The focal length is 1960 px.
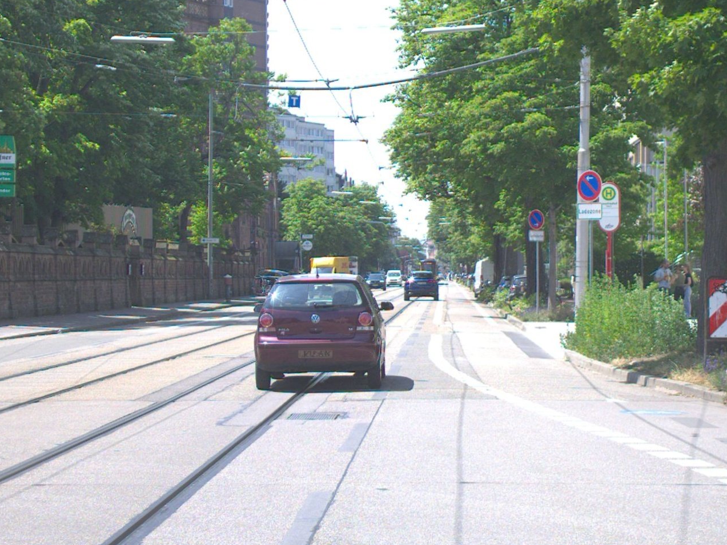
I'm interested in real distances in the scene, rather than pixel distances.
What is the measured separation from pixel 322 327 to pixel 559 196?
126 ft

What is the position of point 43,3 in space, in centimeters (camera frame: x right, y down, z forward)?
(-975, -812, 5948)

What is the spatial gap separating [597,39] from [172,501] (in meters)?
14.3

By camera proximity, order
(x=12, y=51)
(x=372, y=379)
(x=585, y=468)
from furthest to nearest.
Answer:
1. (x=12, y=51)
2. (x=372, y=379)
3. (x=585, y=468)

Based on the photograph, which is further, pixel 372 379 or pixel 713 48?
pixel 372 379

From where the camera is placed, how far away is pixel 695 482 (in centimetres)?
1396

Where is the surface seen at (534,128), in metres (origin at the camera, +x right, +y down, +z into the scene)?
(5.08, -4.23, 58.02)

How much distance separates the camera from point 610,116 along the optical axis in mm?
64555

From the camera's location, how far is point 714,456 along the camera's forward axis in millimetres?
16070

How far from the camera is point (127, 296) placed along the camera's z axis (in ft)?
245

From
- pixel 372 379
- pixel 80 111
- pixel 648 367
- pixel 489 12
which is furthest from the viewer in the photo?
pixel 80 111

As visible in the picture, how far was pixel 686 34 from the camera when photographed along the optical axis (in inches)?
847

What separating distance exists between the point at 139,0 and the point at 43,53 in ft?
53.4

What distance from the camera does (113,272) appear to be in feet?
236

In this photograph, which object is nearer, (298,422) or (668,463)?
(668,463)

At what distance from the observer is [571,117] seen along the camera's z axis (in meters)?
61.1

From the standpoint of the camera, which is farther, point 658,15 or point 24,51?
point 24,51

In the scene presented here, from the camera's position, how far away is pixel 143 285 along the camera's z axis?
258 ft

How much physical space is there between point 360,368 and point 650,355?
8550 mm

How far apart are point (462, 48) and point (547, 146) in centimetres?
658

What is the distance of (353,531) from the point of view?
11324 millimetres

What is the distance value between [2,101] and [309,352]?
34.8 metres

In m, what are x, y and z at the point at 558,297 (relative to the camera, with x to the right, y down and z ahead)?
(6.85, 0.86, 68.91)
